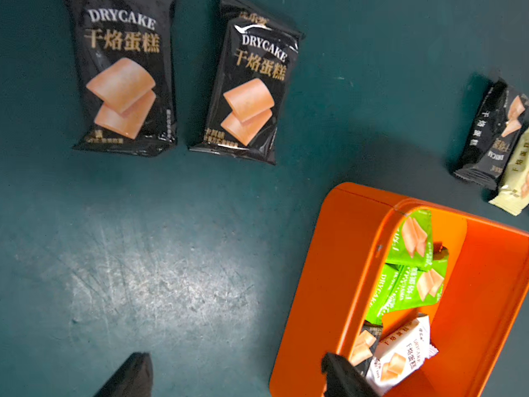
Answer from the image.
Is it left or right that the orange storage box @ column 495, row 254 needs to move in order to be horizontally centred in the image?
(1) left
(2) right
1
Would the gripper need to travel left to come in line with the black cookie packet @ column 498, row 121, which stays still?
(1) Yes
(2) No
2
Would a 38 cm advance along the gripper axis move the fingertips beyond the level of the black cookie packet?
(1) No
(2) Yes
2
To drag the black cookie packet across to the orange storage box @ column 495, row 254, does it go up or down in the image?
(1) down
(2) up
1
